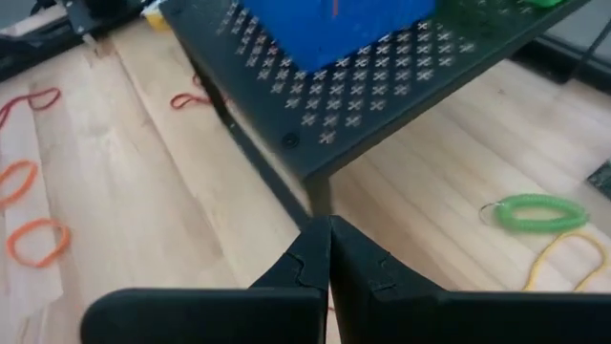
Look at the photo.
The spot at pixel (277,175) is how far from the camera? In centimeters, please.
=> 30.9 cm.
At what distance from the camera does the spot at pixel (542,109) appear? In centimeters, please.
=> 30.2 cm.
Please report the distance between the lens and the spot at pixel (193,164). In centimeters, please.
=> 33.3 cm.
